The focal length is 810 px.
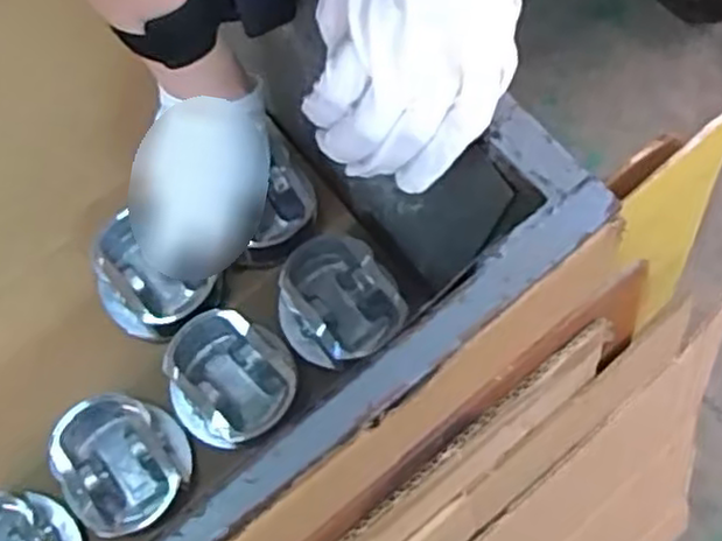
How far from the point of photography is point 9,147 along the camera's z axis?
2.121 ft

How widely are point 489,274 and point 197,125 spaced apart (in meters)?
0.237

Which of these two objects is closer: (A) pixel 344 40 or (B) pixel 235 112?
(A) pixel 344 40

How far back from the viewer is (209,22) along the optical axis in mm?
461

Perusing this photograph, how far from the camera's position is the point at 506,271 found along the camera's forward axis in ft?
1.258

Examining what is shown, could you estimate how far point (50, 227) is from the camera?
642mm

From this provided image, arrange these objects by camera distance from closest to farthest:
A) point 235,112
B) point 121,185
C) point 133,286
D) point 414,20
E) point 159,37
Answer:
point 414,20 < point 159,37 < point 235,112 < point 133,286 < point 121,185

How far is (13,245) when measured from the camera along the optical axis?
62.9cm

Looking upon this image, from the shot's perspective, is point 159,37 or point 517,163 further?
point 159,37

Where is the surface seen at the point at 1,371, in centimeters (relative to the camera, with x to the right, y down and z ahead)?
(-27.5, 7.7, 60.1)

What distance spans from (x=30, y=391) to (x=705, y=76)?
41.06 inches

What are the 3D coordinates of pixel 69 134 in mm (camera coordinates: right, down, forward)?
(-243, -113, 657)

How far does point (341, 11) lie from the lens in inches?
15.35

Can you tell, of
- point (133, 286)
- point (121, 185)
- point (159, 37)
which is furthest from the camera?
point (121, 185)

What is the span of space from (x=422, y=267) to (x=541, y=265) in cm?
22.0

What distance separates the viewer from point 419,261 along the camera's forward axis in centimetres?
60.2

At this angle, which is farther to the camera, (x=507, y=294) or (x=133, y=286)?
(x=133, y=286)

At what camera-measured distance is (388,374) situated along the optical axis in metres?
0.366

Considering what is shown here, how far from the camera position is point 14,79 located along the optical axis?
2.170 feet

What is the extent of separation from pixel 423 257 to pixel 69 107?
32.3cm

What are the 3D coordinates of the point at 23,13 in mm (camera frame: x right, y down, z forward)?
(-289, -221, 672)

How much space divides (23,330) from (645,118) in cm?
94.3

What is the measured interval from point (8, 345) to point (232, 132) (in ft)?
0.823
